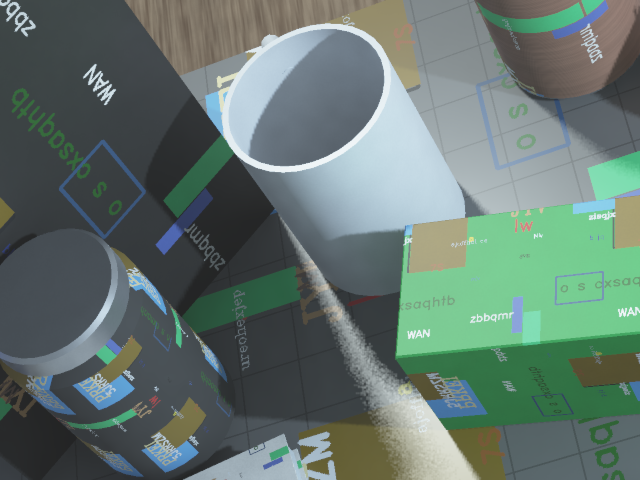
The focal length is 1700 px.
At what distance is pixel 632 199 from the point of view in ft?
2.35

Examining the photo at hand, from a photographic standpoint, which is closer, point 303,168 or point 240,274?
point 303,168

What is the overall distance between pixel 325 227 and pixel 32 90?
0.482 ft

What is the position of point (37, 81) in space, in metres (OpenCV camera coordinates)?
(-0.121, -0.068, 0.730)

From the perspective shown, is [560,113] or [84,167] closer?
[84,167]

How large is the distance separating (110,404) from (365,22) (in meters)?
0.28

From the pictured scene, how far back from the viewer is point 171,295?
2.793ft

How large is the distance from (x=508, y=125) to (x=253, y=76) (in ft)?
0.46

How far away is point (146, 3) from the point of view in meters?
2.18

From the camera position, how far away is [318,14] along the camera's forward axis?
2.06 meters

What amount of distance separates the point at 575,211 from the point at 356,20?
248mm

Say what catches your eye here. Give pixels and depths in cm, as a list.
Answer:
- jar (111, 357): 72.8 cm

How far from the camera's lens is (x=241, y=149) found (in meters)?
0.77

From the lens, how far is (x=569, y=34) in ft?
2.63

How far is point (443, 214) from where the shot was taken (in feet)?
2.65

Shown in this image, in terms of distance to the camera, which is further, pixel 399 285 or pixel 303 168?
pixel 399 285

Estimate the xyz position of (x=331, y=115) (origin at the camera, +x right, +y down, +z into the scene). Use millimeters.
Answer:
(6, -61, 832)

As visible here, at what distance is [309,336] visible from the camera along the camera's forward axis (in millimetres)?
829
